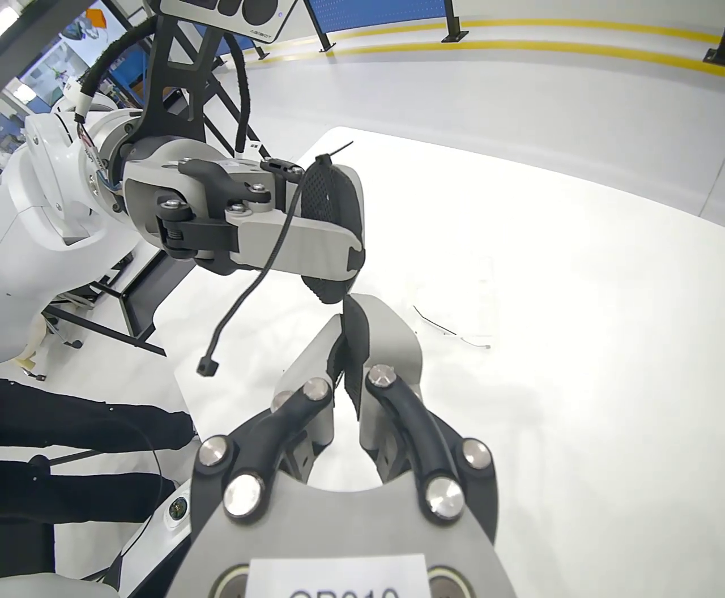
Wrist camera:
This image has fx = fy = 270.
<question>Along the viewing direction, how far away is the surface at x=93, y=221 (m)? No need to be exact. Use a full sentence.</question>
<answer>The range from the camera to the surface at x=93, y=221 is 0.21 m.</answer>
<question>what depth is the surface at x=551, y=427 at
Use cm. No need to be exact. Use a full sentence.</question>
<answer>The camera sees the surface at x=551, y=427 at a depth of 23 cm.</answer>
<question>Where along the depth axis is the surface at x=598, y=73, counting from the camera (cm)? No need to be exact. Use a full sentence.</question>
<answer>The surface at x=598, y=73 has a depth from the camera of 102 cm.</answer>
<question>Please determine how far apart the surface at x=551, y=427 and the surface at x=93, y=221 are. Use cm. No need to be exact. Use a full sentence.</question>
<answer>The actual distance between the surface at x=551, y=427 and the surface at x=93, y=221 is close to 42 cm.</answer>
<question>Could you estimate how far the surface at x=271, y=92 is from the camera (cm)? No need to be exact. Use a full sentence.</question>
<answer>Relative to the camera, the surface at x=271, y=92 sits at a depth of 230 cm.</answer>
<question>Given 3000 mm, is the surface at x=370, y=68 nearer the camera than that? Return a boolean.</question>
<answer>True</answer>
